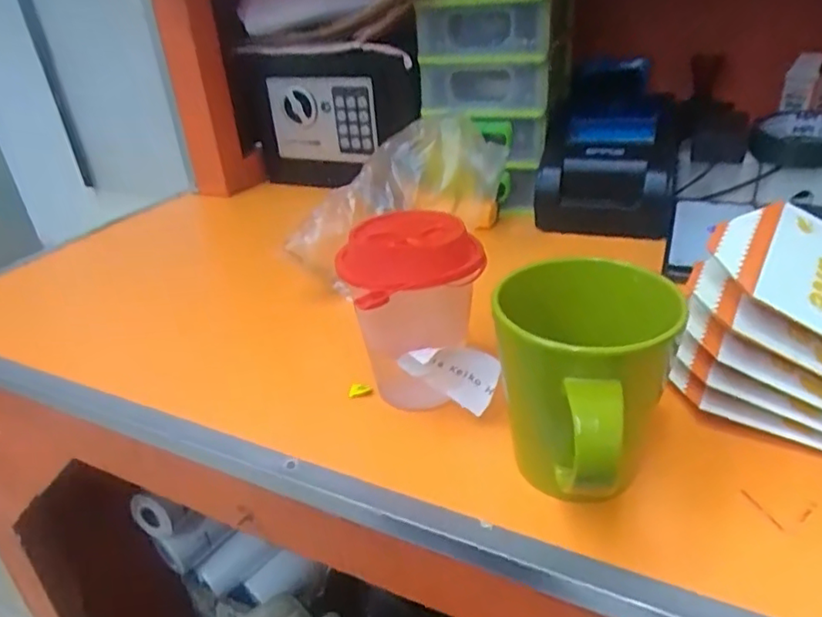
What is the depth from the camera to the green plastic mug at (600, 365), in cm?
29.8
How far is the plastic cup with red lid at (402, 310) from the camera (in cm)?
37.1
